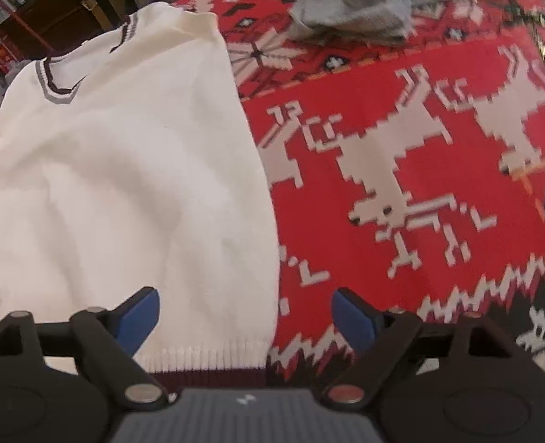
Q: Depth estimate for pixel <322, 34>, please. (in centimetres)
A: Its depth is about 30.4 centimetres.
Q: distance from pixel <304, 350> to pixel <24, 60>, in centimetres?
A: The distance is about 209.0 centimetres.
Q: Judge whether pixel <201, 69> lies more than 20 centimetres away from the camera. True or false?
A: True
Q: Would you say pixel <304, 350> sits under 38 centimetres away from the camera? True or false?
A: True
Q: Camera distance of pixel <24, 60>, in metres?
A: It's 1.403 metres away.
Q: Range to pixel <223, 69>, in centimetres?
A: Pixel <223, 69> sits about 29.3 centimetres away.
